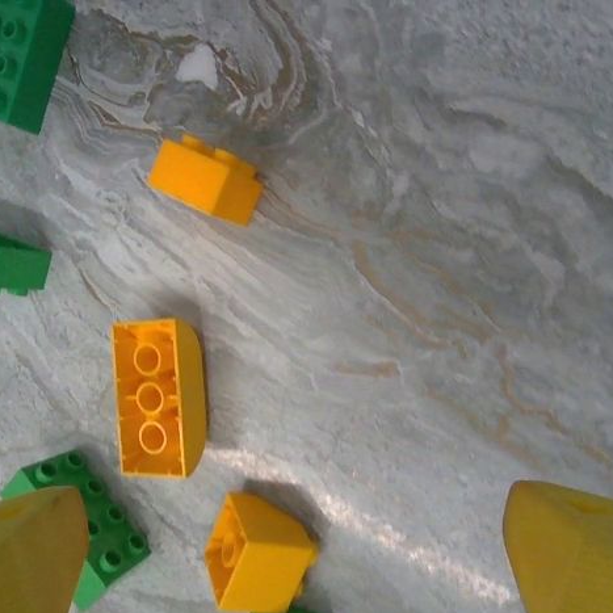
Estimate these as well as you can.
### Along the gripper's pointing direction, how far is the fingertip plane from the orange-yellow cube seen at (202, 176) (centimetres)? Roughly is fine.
12 centimetres in the pointing direction.

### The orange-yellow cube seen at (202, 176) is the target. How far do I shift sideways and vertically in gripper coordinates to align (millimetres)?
The gripper should go 33 millimetres left and 38 millimetres up.

